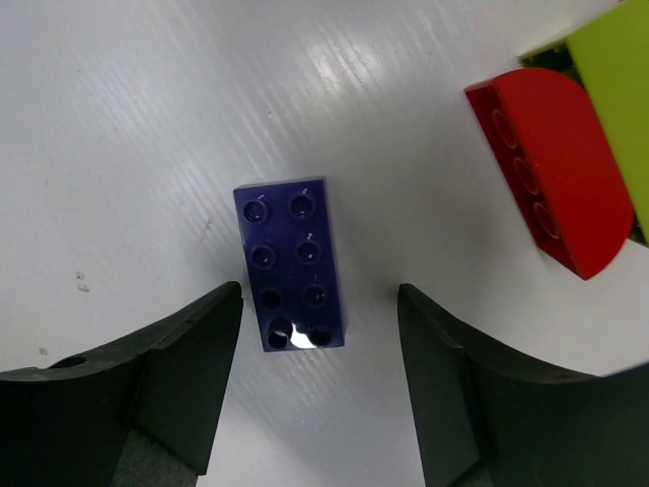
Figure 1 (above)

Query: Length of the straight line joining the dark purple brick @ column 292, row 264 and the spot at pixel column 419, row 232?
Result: 4.7 centimeters
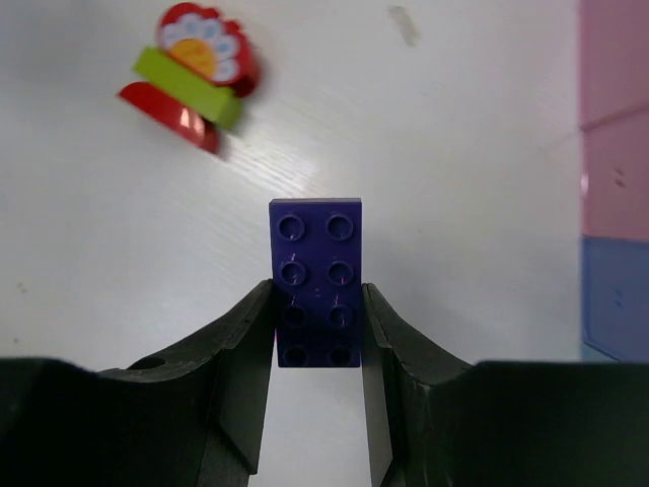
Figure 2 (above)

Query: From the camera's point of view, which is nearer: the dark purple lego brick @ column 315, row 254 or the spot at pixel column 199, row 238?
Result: The dark purple lego brick @ column 315, row 254
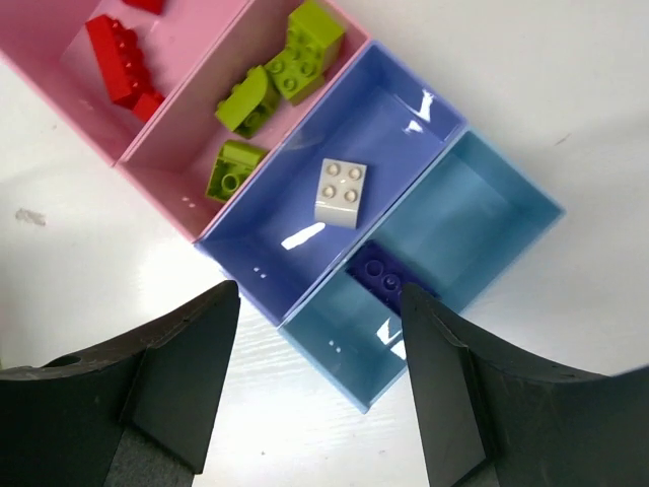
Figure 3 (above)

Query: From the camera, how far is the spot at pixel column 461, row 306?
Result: 23.6 centimeters
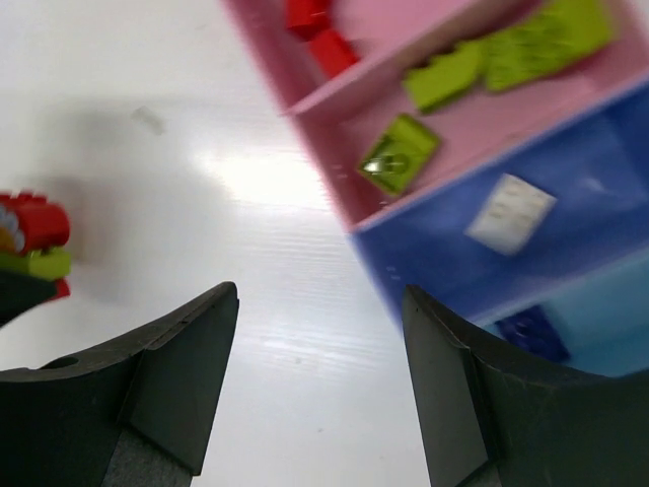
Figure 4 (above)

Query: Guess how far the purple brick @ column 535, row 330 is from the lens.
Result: 26.4 centimeters
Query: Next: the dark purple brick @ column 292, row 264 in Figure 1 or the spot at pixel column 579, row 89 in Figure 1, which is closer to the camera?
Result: The spot at pixel column 579, row 89 in Figure 1
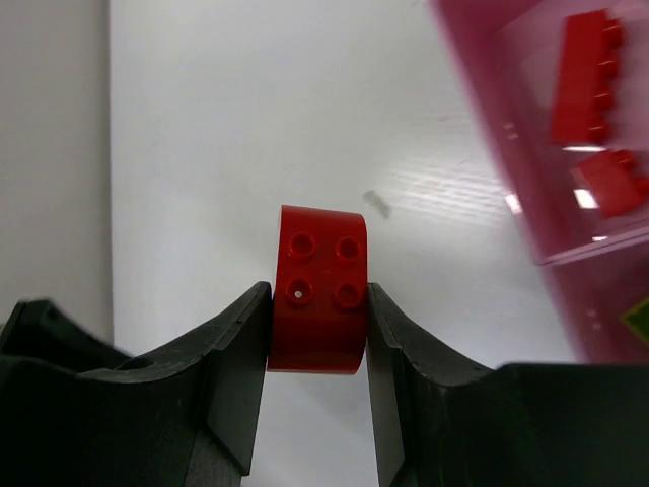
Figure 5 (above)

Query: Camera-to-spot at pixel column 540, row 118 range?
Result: 24.1 centimeters
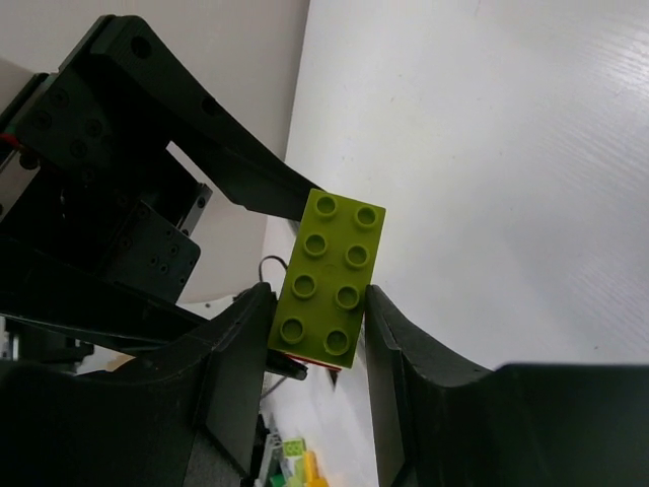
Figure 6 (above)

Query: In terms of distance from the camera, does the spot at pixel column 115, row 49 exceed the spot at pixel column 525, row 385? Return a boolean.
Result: True
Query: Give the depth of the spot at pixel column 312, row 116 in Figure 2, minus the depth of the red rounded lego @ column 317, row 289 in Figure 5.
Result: 14.6 centimeters
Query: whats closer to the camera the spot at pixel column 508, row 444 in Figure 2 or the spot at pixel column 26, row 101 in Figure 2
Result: The spot at pixel column 508, row 444 in Figure 2
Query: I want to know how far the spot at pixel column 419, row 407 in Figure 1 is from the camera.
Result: 10.9 centimeters
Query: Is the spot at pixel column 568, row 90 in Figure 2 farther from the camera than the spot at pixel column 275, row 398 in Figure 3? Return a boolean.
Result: False
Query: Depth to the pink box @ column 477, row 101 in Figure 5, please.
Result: 19.7 centimeters
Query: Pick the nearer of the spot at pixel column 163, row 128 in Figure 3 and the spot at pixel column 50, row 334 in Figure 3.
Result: The spot at pixel column 163, row 128 in Figure 3
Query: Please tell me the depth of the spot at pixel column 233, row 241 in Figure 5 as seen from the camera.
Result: 46.5 centimeters
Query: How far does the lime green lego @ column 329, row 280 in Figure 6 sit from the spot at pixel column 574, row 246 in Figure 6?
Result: 20.3 centimeters
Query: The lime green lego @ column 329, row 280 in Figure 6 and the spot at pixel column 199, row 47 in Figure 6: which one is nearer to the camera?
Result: The lime green lego @ column 329, row 280 in Figure 6
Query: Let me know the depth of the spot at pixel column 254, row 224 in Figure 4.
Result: 31.2 centimeters
